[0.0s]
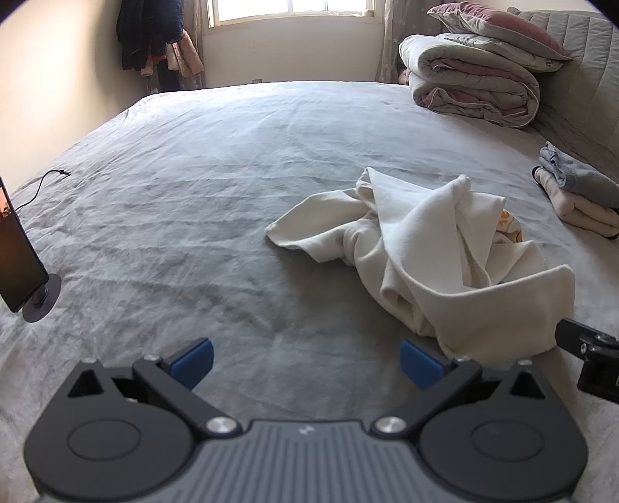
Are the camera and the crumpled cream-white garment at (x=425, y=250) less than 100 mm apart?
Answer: no
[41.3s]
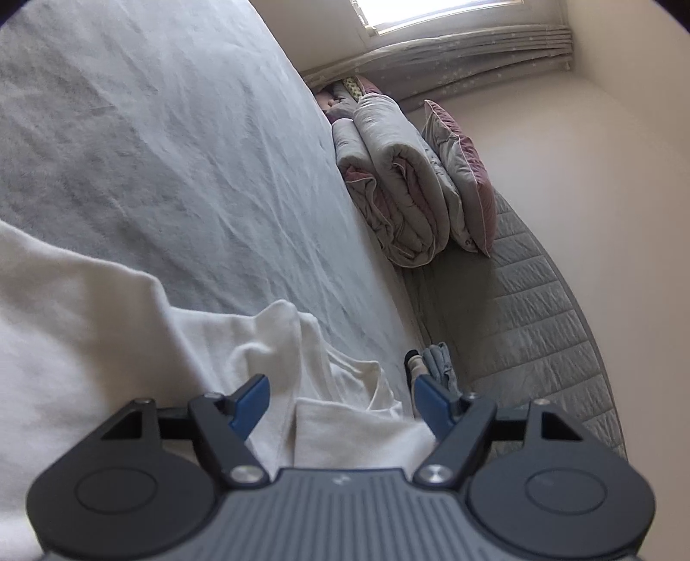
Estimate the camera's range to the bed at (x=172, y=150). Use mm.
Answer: From the look of it, the bed at (x=172, y=150) is 173 mm from the camera.
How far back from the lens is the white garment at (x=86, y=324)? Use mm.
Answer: From where the picture was taken, the white garment at (x=86, y=324) is about 90 mm away.
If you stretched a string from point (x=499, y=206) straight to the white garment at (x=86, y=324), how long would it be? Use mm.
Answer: Point (x=499, y=206) and the white garment at (x=86, y=324) sit about 1581 mm from each other.
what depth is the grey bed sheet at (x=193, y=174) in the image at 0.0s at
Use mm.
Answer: Along the camera's viewing axis, the grey bed sheet at (x=193, y=174) in the image at 0.0s is 469 mm out.
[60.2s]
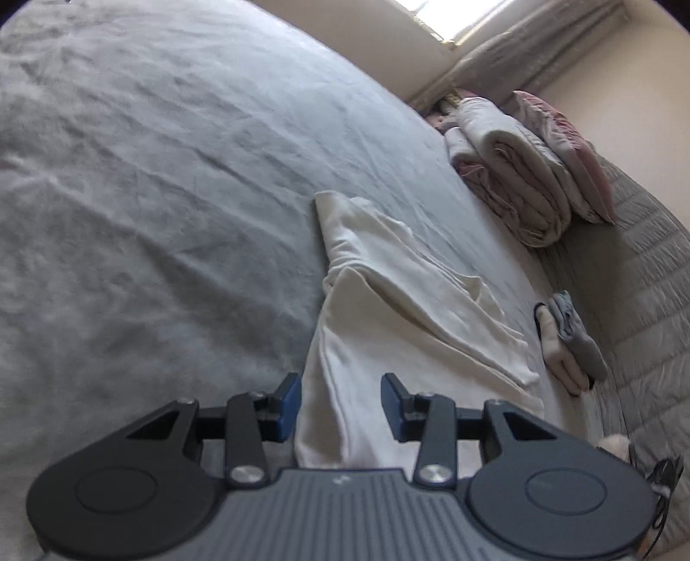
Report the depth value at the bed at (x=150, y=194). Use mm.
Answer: The depth of the bed at (x=150, y=194) is 179 mm.
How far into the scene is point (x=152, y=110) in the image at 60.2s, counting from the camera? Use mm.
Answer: The camera sees point (x=152, y=110) in the image at 60.2s at a depth of 220 mm.
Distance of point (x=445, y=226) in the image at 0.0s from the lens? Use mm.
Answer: The depth of point (x=445, y=226) in the image at 0.0s is 224 mm.
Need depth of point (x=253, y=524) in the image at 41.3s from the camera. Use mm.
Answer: The distance from the camera to point (x=253, y=524) in the image at 41.3s is 46 mm.
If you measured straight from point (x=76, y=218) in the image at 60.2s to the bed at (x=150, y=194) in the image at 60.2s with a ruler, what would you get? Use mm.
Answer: Measured point to point, point (x=76, y=218) in the image at 60.2s and the bed at (x=150, y=194) in the image at 60.2s are 56 mm apart.
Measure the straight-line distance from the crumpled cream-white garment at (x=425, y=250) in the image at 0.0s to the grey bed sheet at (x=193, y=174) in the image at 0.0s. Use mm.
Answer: Measured in 3D, the distance from the crumpled cream-white garment at (x=425, y=250) in the image at 0.0s to the grey bed sheet at (x=193, y=174) in the image at 0.0s is 423 mm.
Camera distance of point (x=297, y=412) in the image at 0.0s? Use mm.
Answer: From the lens, point (x=297, y=412) in the image at 0.0s is about 192 mm away.
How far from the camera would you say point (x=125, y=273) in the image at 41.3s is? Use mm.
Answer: Along the camera's viewing axis, point (x=125, y=273) in the image at 41.3s is 108 mm out.
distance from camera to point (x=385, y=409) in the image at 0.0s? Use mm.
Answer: The distance from the camera to point (x=385, y=409) in the image at 0.0s is 191 mm.
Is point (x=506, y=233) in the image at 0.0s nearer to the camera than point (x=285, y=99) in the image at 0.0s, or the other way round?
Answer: Of point (x=285, y=99) in the image at 0.0s and point (x=506, y=233) in the image at 0.0s, the camera is closer to point (x=506, y=233) in the image at 0.0s.
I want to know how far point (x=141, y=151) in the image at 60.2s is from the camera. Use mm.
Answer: Seen from the camera, point (x=141, y=151) in the image at 60.2s lies at a depth of 190 mm.
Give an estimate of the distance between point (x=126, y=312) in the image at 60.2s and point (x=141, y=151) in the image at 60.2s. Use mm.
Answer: The distance separating point (x=126, y=312) in the image at 60.2s and point (x=141, y=151) in the image at 60.2s is roughly 139 mm.
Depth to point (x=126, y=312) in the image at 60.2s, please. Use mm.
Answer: Point (x=126, y=312) in the image at 60.2s has a depth from the camera of 135 mm.
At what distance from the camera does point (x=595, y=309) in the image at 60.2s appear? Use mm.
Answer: From the look of it, point (x=595, y=309) in the image at 60.2s is 835 mm from the camera.
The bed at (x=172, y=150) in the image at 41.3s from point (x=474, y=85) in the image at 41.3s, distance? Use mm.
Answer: From the bed at (x=172, y=150) in the image at 41.3s to point (x=474, y=85) in the image at 41.3s it is 2559 mm.
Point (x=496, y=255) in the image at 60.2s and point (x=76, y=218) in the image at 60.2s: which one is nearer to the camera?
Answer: Of point (x=496, y=255) in the image at 60.2s and point (x=76, y=218) in the image at 60.2s, the lower depth value goes to point (x=76, y=218) in the image at 60.2s.
